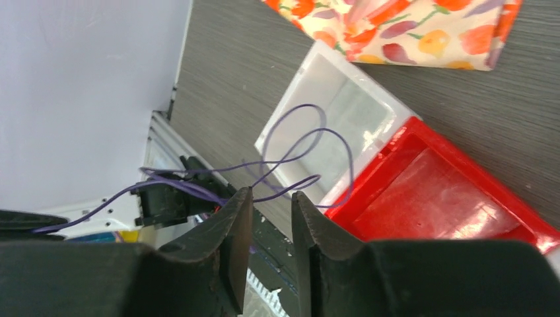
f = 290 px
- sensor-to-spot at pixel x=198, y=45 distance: 56.2 centimeters
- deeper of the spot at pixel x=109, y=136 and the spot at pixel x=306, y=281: the spot at pixel x=109, y=136
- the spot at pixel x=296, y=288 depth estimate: 42.1 centimeters
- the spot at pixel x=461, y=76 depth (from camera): 26.2 centimeters
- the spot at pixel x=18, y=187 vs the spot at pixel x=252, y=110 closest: the spot at pixel x=252, y=110
